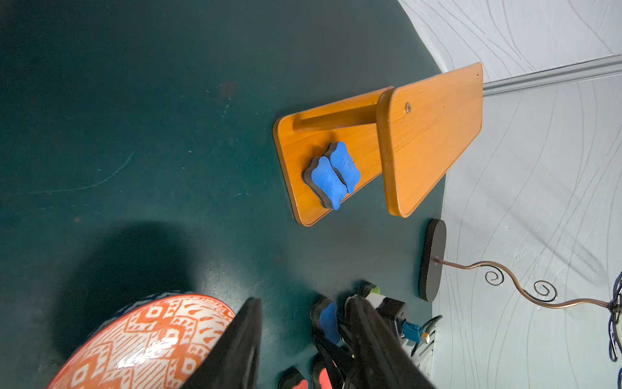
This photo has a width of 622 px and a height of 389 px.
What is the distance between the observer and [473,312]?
64.2cm

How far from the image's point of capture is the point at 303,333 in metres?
0.305

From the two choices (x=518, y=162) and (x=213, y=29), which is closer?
(x=213, y=29)

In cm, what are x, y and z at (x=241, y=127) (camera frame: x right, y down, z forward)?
(-6.8, -5.8, 22.4)

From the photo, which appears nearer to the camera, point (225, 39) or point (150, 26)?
point (150, 26)

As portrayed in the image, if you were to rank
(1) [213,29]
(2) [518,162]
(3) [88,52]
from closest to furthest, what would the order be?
(3) [88,52], (1) [213,29], (2) [518,162]

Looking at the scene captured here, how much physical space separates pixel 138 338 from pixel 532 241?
817 millimetres

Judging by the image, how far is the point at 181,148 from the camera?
189 millimetres

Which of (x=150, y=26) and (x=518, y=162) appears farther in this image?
(x=518, y=162)

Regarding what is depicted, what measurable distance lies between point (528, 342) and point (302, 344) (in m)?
0.654

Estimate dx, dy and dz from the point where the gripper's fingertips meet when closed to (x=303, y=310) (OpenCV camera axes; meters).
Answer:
(-0.006, 0.107, 0.206)

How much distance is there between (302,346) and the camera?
1.002 ft

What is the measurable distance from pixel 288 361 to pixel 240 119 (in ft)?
0.959

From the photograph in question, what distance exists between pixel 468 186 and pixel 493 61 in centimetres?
32.0

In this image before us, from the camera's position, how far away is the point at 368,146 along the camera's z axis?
372mm

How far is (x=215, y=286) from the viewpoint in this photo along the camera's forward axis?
217 mm

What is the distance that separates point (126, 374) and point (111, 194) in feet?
0.417

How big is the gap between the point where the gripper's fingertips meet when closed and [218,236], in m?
0.150

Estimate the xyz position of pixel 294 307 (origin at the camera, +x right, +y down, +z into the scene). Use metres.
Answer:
(-0.018, 0.149, 0.290)

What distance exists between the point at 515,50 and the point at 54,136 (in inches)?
31.46

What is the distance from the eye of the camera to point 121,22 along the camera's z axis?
158mm

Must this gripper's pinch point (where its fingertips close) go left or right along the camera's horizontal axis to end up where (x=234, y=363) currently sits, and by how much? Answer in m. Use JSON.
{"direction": "left", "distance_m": 0.022}

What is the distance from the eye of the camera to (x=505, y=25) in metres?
0.453

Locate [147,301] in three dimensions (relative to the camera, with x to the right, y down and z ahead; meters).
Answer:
(-0.103, 0.068, 0.139)

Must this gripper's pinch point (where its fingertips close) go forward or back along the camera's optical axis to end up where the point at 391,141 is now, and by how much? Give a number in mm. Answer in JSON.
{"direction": "forward", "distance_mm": 58}

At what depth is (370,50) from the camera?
0.367 meters

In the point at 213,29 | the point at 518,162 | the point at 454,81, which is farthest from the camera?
the point at 518,162
